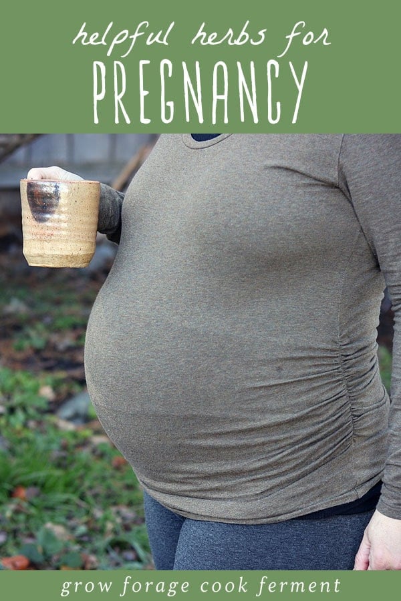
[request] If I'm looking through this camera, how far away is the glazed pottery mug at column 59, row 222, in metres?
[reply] 1.295 m
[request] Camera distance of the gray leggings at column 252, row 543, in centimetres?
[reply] 123.5 cm
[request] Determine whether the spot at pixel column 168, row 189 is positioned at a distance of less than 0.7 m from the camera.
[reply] no
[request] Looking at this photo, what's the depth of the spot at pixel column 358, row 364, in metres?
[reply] 1.232 m
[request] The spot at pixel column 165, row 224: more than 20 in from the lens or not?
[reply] yes
